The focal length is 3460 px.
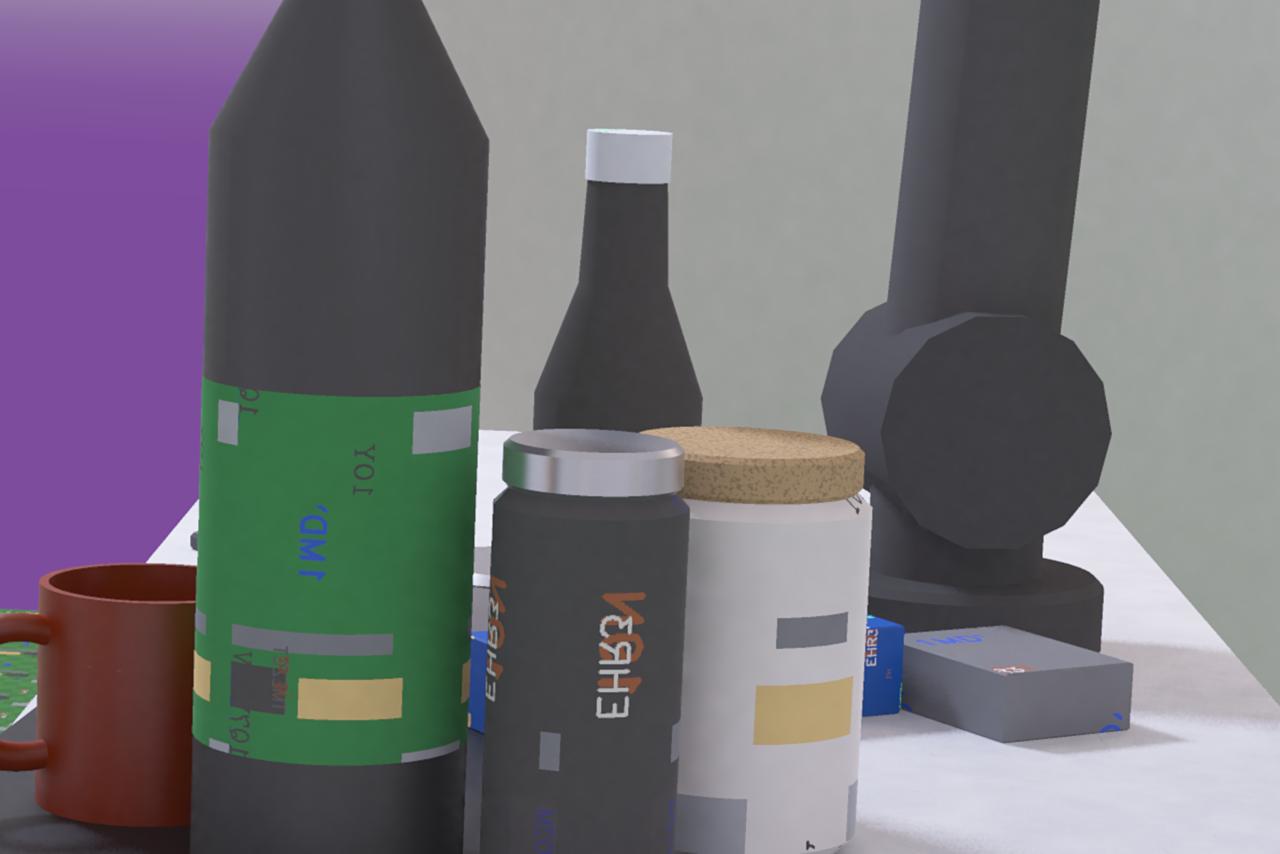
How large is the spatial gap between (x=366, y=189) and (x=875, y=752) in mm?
366

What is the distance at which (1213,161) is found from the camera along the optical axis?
191.22 inches

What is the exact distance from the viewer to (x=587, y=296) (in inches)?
47.72

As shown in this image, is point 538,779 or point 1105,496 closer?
point 538,779

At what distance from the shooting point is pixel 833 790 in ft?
3.71

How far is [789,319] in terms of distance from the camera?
557.3 cm

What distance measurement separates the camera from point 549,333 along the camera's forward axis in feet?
19.91

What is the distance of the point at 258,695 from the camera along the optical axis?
3.517 feet

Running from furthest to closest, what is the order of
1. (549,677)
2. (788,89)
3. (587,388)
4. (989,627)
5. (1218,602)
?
(788,89), (1218,602), (989,627), (587,388), (549,677)

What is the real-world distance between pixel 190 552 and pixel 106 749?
1.754 ft

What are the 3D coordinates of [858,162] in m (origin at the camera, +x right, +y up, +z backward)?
(0.342, 0.415, -5.427)

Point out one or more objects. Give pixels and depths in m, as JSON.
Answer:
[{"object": "jar", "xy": [771, 640], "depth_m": 1.108}]

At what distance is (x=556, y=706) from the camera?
3.470ft

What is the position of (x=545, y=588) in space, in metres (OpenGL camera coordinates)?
(-0.029, -0.049, -1.055)

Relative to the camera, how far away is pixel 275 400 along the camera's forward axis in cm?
105.8

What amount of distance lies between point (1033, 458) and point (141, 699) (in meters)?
0.46

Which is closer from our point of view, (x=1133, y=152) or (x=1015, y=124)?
(x=1015, y=124)
